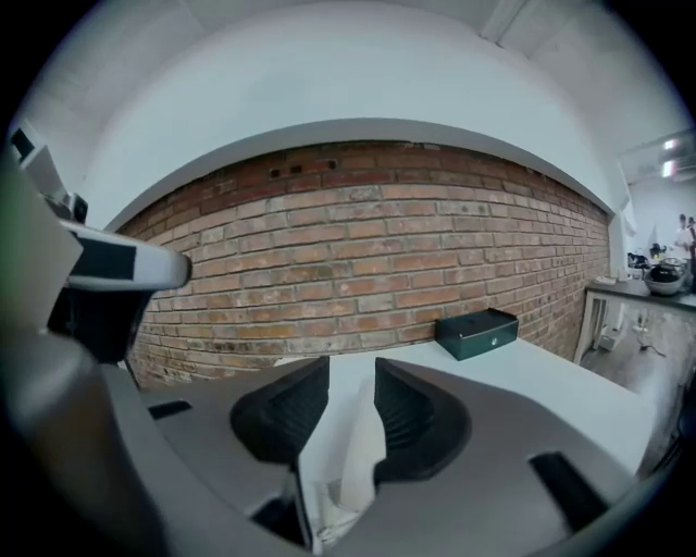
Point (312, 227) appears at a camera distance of 49 centimetres.
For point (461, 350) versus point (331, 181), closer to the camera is point (461, 350).
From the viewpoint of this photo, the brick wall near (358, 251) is 50 centimetres away.
